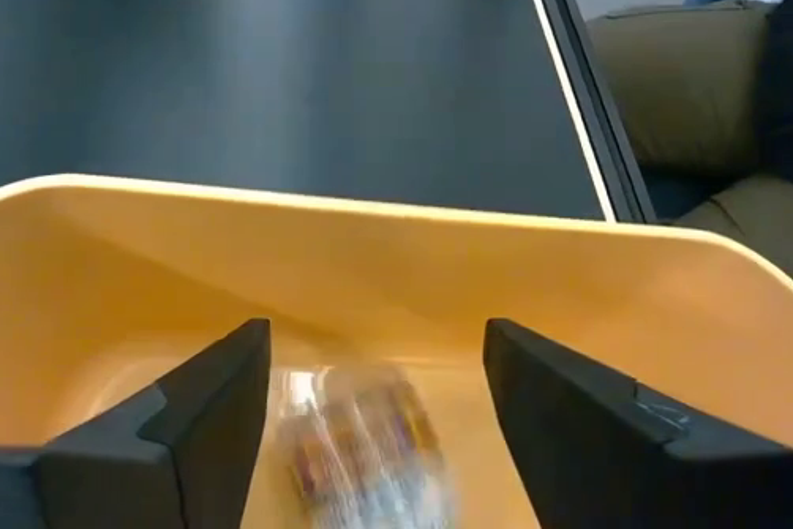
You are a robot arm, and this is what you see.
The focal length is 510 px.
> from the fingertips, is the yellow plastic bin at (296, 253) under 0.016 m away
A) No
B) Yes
A) No
